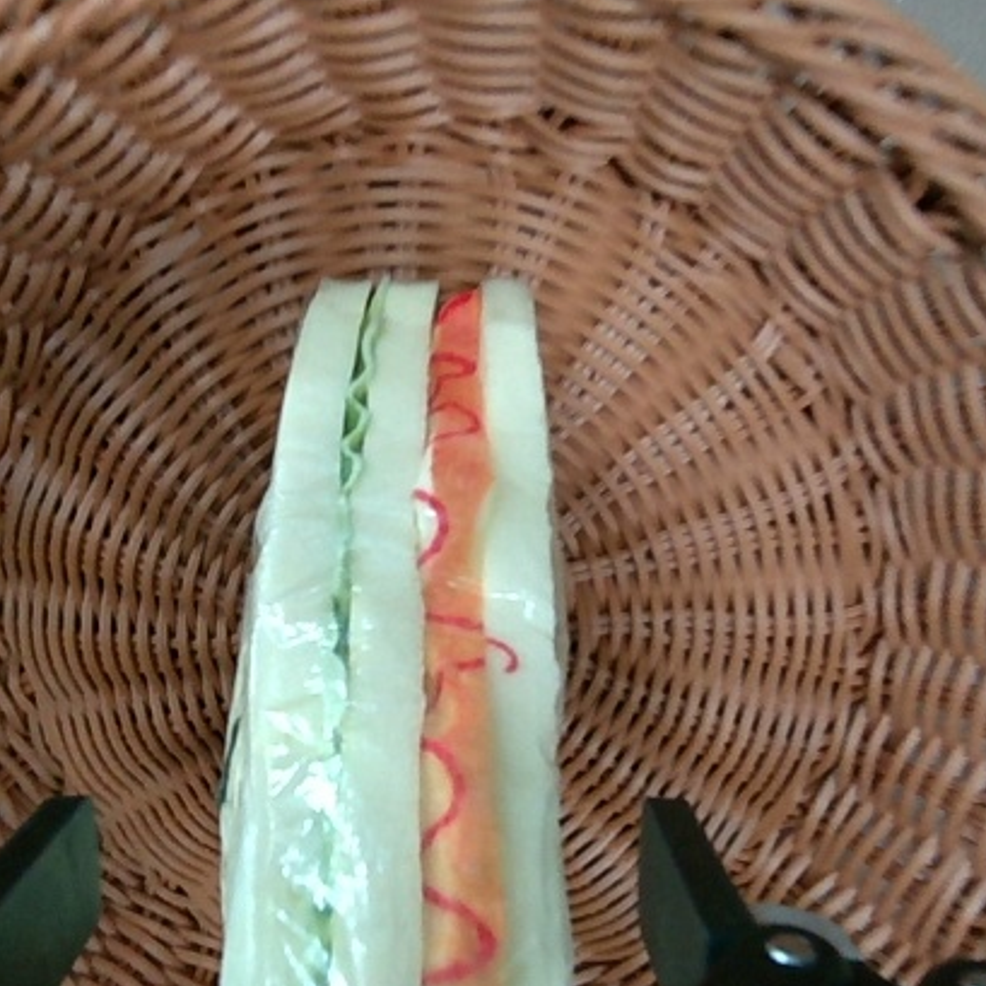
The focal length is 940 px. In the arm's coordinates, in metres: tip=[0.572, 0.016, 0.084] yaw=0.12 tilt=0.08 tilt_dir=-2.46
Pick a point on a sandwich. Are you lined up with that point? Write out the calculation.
Sandwich: pixel (403, 647)
Spot straight below the gripper: (376, 813)
Error right in the picture ≈ 0.007 m
Error up in the picture ≈ 0.033 m
Picture right, in the arm's axes = (cos(yaw), sin(yaw)) = (cos(0.12), sin(0.12)) = (0.993, 0.120)
Picture up, in the arm's axes = (-sin(yaw), cos(yaw)) = (-0.120, 0.993)
Move = error right × picture right + error up × picture up = 0.007 × (0.993, 0.120) + 0.033 × (-0.120, 0.993) = (0.003, 0.034) m
Target = tip + move = (0.572, 0.016) + (0.003, 0.034) = (0.575, 0.050) m
Distance to move = √(0.003² + 0.034²) = 0.034 m
Lined up (within 0.02 m)? 0.034 ≥ 0.02, so no
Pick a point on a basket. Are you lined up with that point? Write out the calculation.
Basket: pixel (871, 529)
Spot straight below the gripper: (376, 813)
Error right in the picture ≈ 0.109 m
Error up in the picture ≈ 0.035 m
Picture right, in the arm's axes = (cos(yaw), sin(yaw)) = (cos(0.12), sin(0.12)) = (0.993, 0.120)
Picture up, in the arm's axes = (-sin(yaw), cos(yaw)) = (-0.120, 0.993)
Move = error right × picture right + error up × picture up = 0.109 × (0.993, 0.120) + 0.035 × (-0.120, 0.993) = (0.104, 0.048) m
Target = tip + move = (0.572, 0.016) + (0.104, 0.048) = (0.676, 0.064) m
Distance to move = √(0.104² + 0.048²) = 0.115 m
Lined up (within 0.02 m)? 0.115 ≥ 0.02, so no
